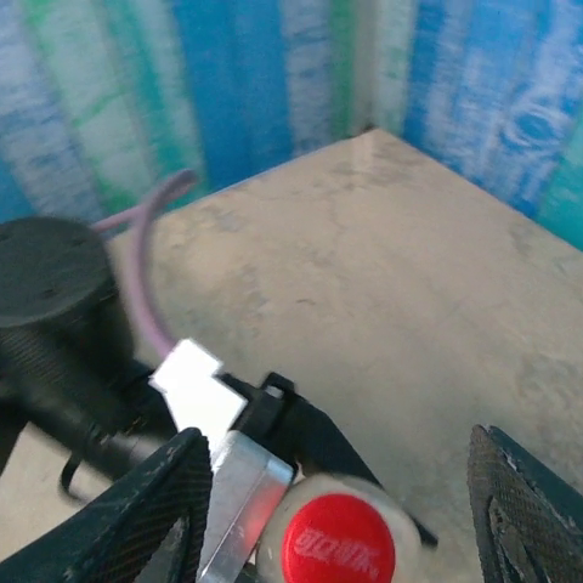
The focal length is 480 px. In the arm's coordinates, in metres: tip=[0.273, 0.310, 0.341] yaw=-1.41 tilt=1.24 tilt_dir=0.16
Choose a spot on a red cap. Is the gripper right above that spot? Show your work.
Red cap: pixel (339, 549)
Going straight down, the gripper lands at: (341, 513)
Error right in the image ~ 0.000 m
Error up in the image ~ -0.008 m
Image right, in the arm's axes = (cos(yaw), sin(yaw)) = (cos(-1.41), sin(-1.41)) = (0.160, -0.987)
Image up, in the arm's axes = (-sin(yaw), cos(yaw)) = (0.987, 0.160)
Move = error right * image right + error up * image up = 0.000 * (0.160, -0.987) + (-0.008) * (0.987, 0.160) = (-0.008, -0.001) m
Goal = tip + move = (0.273, 0.310) + (-0.008, -0.001) = (0.265, 0.309) m
Distance to move = sqrt((-0.008)**2 + (-0.001)**2) = 0.008 m
Lined up (within 0.02 m)? 0.008 < 0.02, so yes
